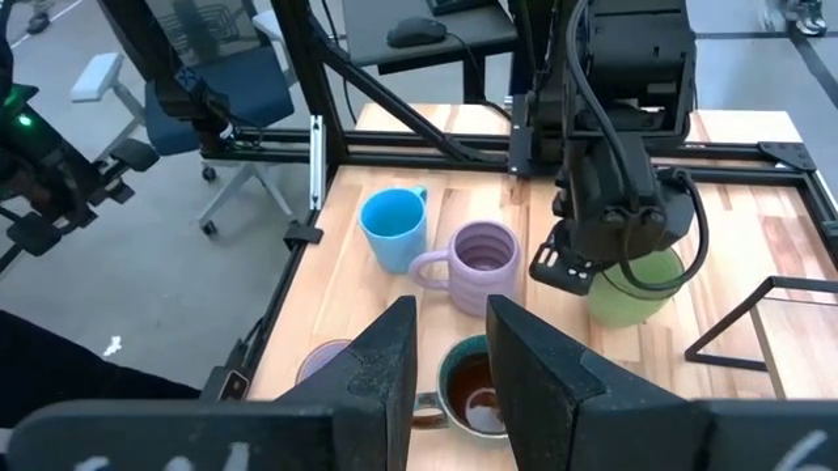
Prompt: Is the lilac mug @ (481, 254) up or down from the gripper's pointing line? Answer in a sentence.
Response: Go down.

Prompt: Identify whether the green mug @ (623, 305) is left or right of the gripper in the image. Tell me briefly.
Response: Right, judging by the image.

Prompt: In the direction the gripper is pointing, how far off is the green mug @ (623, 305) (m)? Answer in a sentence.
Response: The green mug @ (623, 305) is 0.302 metres ahead.

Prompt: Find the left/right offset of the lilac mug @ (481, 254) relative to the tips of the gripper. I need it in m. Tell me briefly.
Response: Estimate: 0.073 metres to the right.

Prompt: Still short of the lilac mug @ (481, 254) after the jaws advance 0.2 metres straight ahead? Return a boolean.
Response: true

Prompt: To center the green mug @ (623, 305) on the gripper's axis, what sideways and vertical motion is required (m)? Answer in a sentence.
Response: It's 0.212 metres to the right and 0.171 metres down in the gripper's frame.

